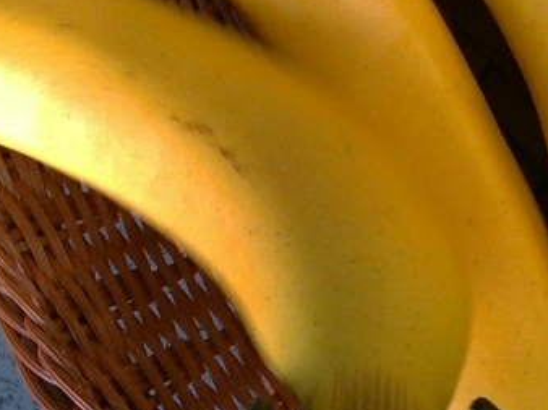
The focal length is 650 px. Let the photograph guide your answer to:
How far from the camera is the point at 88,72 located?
105mm

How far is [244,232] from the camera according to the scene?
0.098 meters

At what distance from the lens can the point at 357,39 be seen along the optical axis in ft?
0.411

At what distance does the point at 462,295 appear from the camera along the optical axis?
104 millimetres

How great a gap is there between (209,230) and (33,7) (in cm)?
4.9

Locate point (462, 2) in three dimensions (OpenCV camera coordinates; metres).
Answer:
(0.044, -0.047, 0.151)

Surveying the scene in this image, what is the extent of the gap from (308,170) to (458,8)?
2.96 inches

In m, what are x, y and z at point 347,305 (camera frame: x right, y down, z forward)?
(0.011, 0.015, 0.094)

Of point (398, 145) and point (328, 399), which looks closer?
point (328, 399)

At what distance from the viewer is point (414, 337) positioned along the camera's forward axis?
0.309ft

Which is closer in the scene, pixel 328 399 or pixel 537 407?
pixel 328 399

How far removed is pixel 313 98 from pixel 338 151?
13mm

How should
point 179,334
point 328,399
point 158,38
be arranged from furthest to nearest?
1. point 179,334
2. point 158,38
3. point 328,399

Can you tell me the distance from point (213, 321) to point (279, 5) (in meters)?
0.087

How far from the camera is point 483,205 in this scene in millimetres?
119

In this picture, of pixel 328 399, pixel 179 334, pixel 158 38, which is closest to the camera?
pixel 328 399

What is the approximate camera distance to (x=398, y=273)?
97mm

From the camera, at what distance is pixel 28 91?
0.352 feet

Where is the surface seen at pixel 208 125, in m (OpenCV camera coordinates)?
(-0.010, -0.012, 0.102)

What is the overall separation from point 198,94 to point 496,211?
0.058m

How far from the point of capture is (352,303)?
0.094m

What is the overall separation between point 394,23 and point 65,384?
10.8cm
